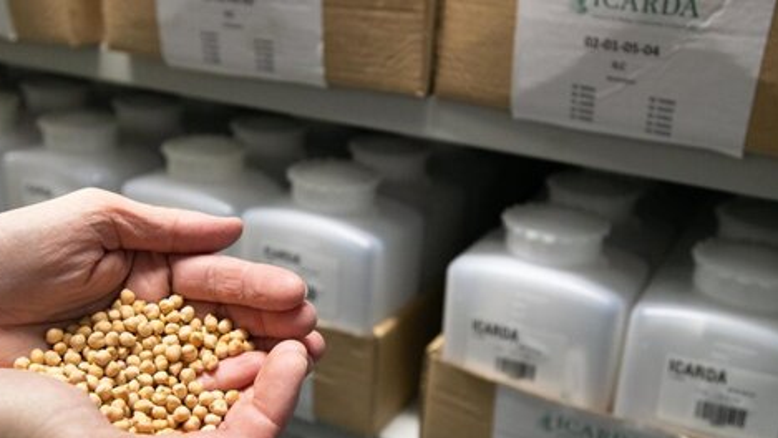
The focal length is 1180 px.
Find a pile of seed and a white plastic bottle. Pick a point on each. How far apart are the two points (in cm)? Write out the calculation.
Pile of seed: at (145, 364), depth ≈ 53.3 cm
White plastic bottle: at (737, 352), depth ≈ 50.3 cm
Difference across the image ≈ 25.7 cm
Depth difference = 53.3 - 50.3 = 3.0 cm
Distance = sqrt(difference across the image^2 + depth difference^2) = sqrt(25.7^2 + 3.0^2) = 25.9 cm
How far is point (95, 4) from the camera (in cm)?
63.5
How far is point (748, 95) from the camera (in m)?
0.467
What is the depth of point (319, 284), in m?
0.595
